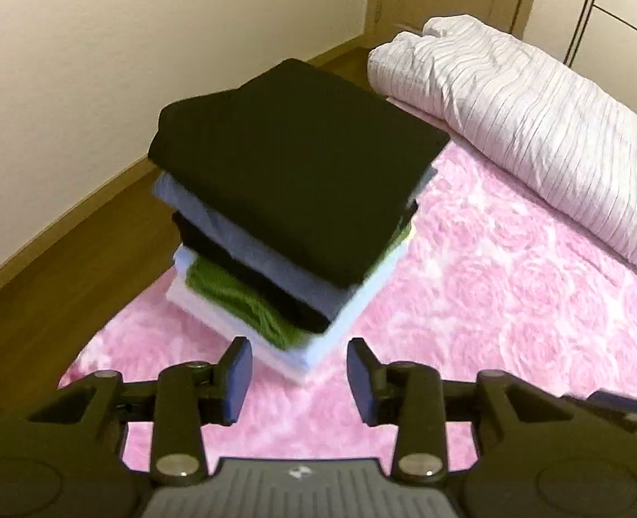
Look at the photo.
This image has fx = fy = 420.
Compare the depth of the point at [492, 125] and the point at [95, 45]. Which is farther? The point at [95, 45]
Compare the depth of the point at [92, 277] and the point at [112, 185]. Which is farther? The point at [112, 185]
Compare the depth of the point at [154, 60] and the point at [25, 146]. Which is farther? The point at [154, 60]
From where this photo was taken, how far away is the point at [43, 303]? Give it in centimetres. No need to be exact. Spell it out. One hundred eleven centimetres
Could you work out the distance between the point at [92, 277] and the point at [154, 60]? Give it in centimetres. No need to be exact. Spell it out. Seventy-eight centimetres
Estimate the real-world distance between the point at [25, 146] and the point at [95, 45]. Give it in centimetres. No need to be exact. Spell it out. Thirty-eight centimetres
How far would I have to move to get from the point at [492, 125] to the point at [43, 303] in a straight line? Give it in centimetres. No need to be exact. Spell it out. One hundred thirty-four centimetres
